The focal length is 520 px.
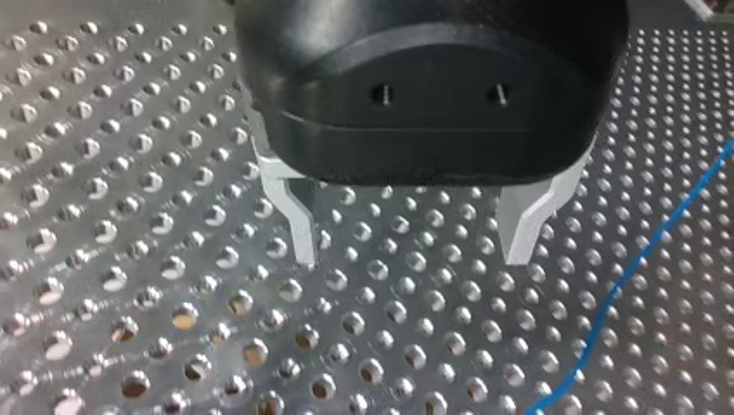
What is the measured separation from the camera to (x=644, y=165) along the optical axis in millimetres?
332

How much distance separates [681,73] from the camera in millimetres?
412

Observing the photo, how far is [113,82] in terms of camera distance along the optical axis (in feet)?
0.763

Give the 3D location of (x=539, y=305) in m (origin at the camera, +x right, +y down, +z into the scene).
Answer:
(0.078, 0.038, 0.246)

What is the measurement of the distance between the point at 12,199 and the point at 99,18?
0.346 ft

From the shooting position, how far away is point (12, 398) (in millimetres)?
160

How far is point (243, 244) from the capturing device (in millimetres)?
212

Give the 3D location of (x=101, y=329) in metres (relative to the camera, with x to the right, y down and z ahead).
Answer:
(-0.092, 0.036, 0.179)

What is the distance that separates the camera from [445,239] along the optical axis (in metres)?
0.247

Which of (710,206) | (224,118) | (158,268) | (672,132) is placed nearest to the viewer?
(158,268)

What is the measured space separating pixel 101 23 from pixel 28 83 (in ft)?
0.161

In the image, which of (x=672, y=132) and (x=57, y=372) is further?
(x=672, y=132)

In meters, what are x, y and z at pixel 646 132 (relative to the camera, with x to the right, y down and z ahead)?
(0.182, -0.061, 0.352)

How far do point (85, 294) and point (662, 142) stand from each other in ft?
1.136

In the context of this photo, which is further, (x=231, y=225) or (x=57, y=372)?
(x=231, y=225)

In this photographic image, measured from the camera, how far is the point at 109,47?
9.52 inches

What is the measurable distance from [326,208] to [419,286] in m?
0.054

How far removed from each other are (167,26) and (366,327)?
178 mm

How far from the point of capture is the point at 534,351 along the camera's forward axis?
9.10 inches

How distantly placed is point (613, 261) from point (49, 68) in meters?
0.283

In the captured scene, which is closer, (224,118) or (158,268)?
(158,268)

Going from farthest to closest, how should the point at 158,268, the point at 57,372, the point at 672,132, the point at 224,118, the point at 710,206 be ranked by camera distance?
the point at 672,132 → the point at 710,206 → the point at 224,118 → the point at 158,268 → the point at 57,372

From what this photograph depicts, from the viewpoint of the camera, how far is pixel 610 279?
27.0 centimetres
